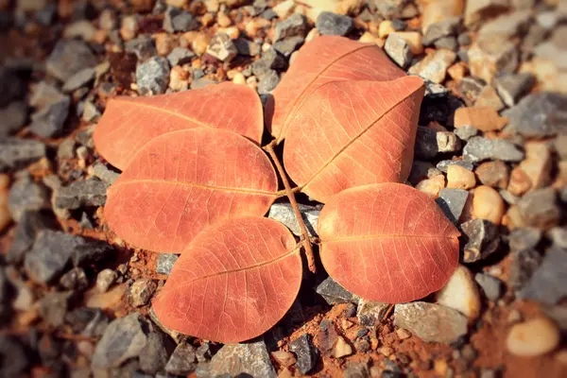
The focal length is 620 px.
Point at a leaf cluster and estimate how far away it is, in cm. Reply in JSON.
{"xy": [236, 187], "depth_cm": 18.9}
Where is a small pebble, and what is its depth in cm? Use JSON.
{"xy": [533, 337], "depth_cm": 15.3}
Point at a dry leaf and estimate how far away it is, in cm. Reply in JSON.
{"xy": [232, 281], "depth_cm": 17.6}
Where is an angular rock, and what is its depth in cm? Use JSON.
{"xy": [431, 321], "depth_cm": 18.0}
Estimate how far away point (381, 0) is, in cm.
24.9
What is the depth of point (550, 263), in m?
0.157
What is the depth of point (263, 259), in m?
0.180
